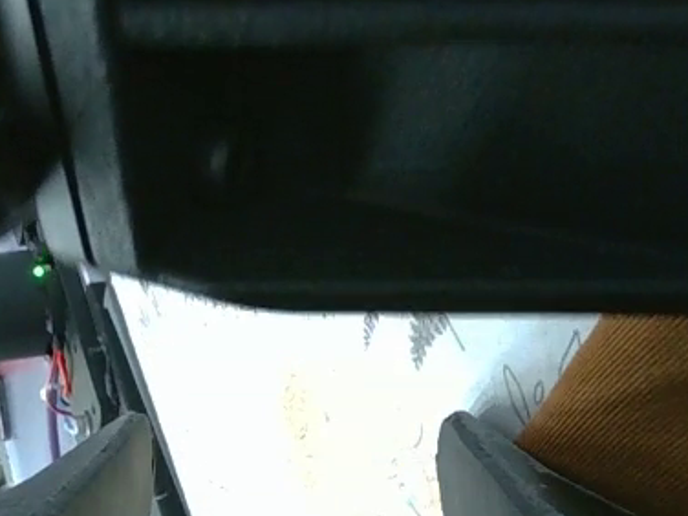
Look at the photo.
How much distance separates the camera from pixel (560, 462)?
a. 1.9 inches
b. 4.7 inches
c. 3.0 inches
b.
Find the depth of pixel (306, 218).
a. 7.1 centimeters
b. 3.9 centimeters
a.
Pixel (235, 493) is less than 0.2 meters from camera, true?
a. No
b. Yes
a.
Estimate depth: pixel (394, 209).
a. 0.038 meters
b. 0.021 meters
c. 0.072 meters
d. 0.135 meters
c.
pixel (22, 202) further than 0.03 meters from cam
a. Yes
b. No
a.
